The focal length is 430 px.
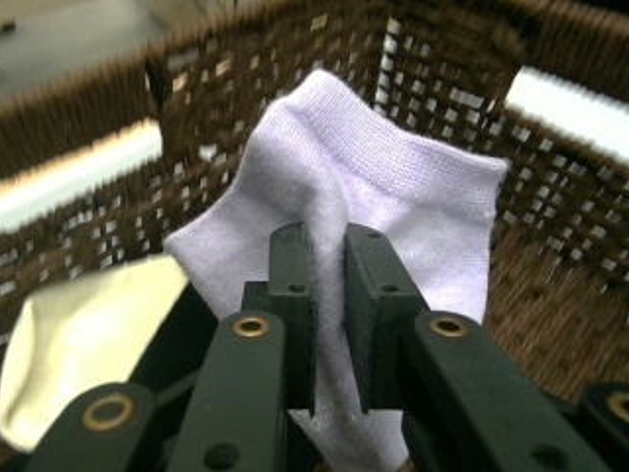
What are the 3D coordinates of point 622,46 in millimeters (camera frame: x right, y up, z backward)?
(121, 75, -178)

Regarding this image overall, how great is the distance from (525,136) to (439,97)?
2.01 inches

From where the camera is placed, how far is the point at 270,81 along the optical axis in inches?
8.32

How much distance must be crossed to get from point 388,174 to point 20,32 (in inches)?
84.60

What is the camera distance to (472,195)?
0.405ft

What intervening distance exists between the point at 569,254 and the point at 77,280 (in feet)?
0.822

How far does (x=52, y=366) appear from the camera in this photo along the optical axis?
17.1 cm

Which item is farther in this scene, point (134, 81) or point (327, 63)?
point (327, 63)

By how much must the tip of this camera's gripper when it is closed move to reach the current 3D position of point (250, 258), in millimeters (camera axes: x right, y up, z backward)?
(-18, 1, -3)

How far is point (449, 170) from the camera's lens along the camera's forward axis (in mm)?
119

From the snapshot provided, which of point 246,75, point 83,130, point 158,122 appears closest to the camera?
point 83,130

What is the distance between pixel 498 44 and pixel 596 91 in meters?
0.048

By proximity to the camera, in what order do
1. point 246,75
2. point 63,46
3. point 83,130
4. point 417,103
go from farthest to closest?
point 63,46 → point 417,103 → point 246,75 → point 83,130

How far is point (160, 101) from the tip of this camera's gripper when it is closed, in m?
0.110

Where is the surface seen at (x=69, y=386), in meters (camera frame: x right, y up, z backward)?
(-0.101, -0.062, -0.168)

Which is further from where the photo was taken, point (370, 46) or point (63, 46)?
point (63, 46)

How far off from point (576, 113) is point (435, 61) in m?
0.074

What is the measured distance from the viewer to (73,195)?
0.170 meters

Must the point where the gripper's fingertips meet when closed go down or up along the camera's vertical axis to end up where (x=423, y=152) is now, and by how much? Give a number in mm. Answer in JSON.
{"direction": "up", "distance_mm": 29}

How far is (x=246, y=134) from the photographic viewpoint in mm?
217

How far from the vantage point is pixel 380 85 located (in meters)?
0.271

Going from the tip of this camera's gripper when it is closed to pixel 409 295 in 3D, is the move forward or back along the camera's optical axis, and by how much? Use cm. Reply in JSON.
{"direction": "back", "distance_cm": 3.7}

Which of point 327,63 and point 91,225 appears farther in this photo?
point 327,63

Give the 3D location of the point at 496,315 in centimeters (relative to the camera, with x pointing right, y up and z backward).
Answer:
(9.0, -4.0, -21.9)

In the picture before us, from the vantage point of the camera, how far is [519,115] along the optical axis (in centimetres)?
22.0

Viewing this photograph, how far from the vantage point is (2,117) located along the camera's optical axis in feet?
0.444

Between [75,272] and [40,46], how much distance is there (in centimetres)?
188.7
